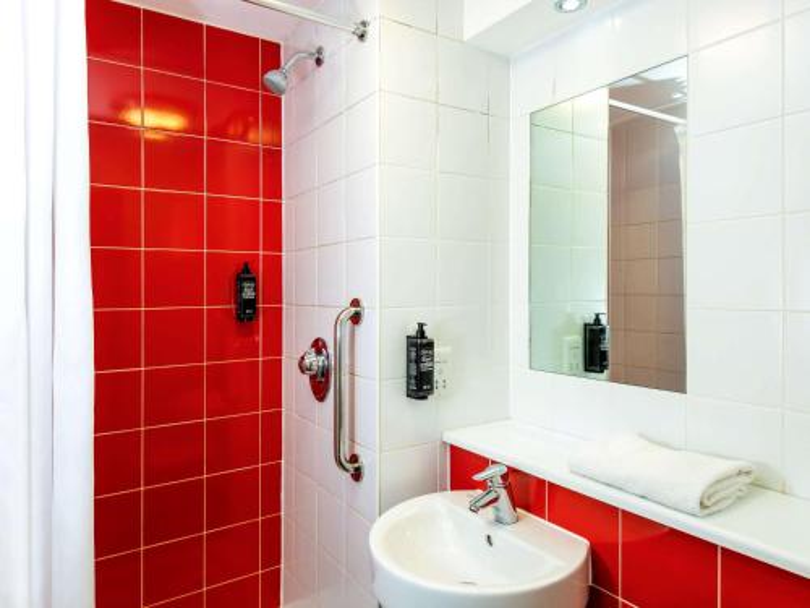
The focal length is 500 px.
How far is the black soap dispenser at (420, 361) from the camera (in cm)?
134.6
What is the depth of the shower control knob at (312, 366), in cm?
161.8
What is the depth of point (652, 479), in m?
0.988
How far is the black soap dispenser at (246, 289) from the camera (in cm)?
184.1
